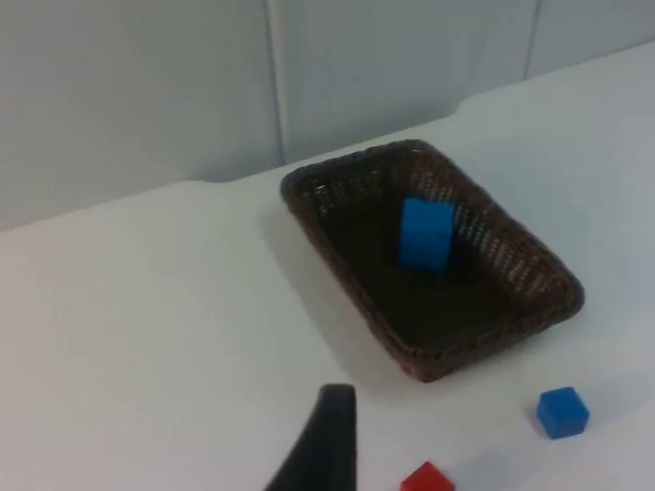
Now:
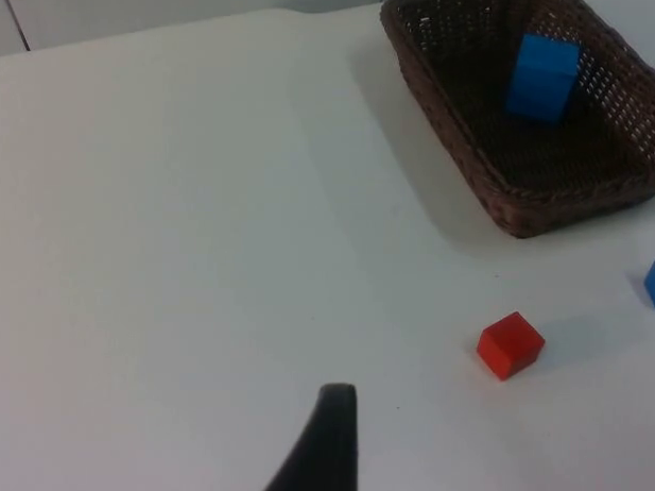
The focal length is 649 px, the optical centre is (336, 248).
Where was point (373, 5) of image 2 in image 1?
[275, 171]
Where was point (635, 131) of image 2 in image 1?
[510, 273]
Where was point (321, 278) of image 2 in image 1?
[249, 449]
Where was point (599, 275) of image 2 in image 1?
[497, 411]
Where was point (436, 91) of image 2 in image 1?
[336, 260]
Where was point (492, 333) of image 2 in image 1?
[408, 486]
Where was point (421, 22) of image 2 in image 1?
[318, 190]
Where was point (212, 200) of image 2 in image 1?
[140, 381]
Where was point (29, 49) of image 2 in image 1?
out of view
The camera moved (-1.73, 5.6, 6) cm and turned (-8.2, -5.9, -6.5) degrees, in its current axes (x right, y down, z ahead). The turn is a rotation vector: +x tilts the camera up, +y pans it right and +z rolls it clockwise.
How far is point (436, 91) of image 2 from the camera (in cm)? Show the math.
Same point in image 1: (336, 260)
Lens distortion: small
With the camera's turn undone = (336, 260) rotated by (8.2, 5.9, 6.5) degrees = (407, 170)
Disparity in y = 170 − 91 = 79 px
Pixels from centre = 170 − 248 = -78 px
Depth = (focal length × move down − pixels from centre × move ahead) / disparity = (649 × 5.6 − (-78) × 6) / 79 = (3634.4 − (-468)) / 79 = 4102.4 / 79 = 51.9 cm
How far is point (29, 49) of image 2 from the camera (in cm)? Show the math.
Same point in image 1: out of view, so can't triangulate
Depth ≈ 67.8 cm
